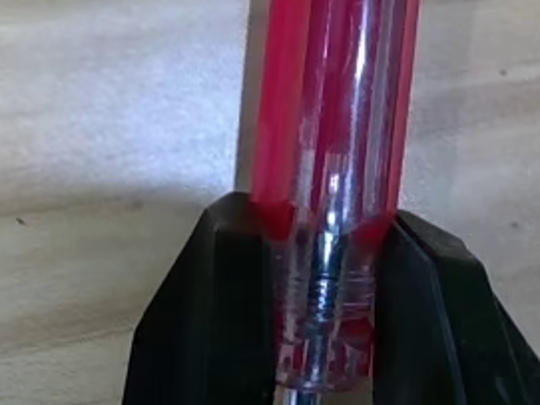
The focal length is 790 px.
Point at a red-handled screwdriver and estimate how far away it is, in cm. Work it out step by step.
Location: (333, 66)
Endpoints: (260, 107), (405, 122)
Apparent size = √((405 - 260)² + (122 - 107)²) = 146 px
Real size ≈ 2.0 cm
Distance = focal length · real size / apparent size = 790 · 2.0 / 146 = 10.8 cm
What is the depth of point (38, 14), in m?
0.12
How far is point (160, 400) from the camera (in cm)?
8.1
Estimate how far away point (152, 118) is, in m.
0.12
